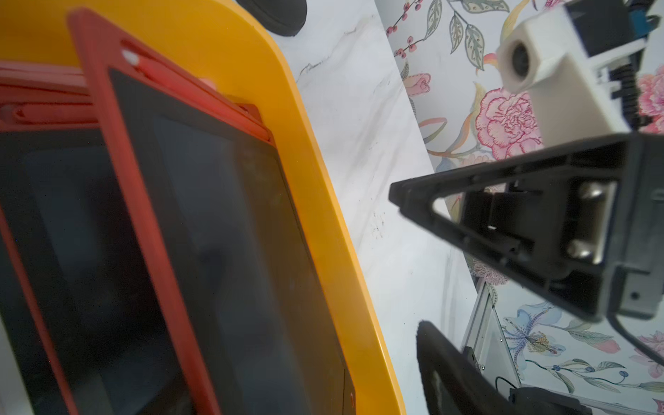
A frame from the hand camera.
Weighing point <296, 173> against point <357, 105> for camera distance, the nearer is point <296, 173>.
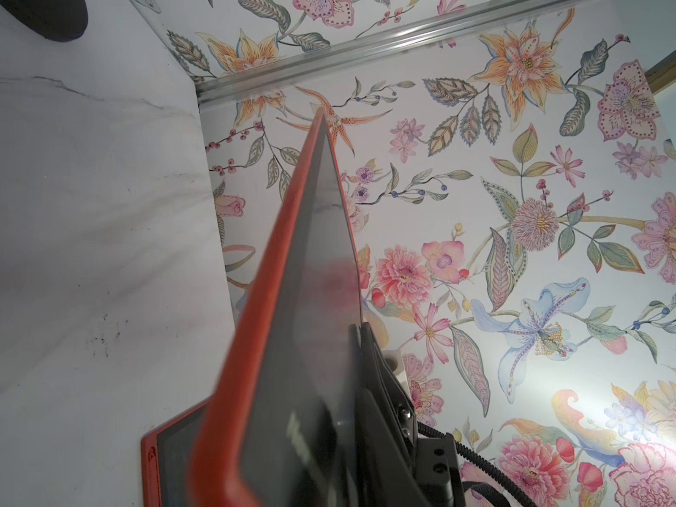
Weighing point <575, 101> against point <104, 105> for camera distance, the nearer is point <104, 105>.
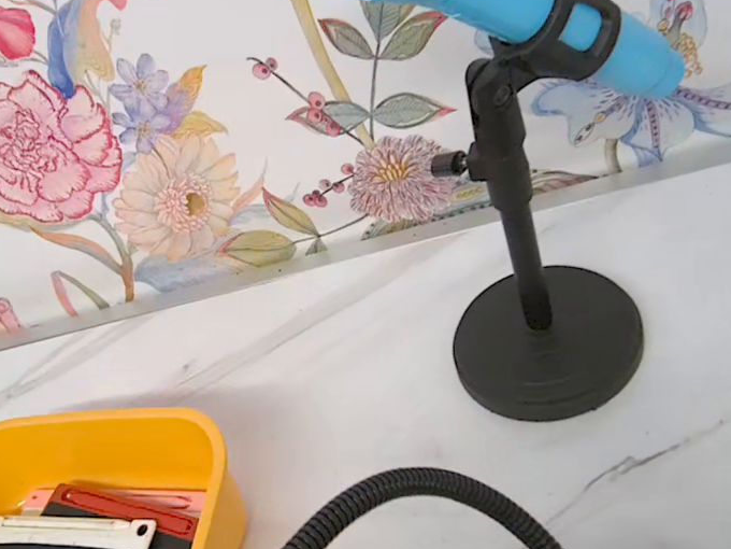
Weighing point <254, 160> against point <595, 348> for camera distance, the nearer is point <595, 348>.
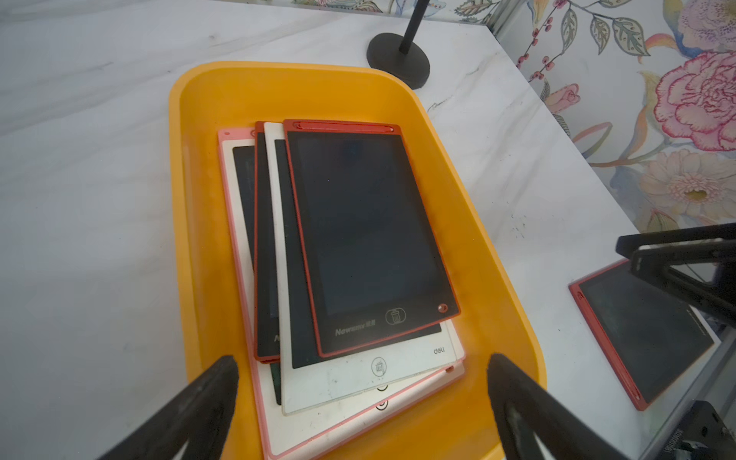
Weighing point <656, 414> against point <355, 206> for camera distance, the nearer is point <355, 206>.
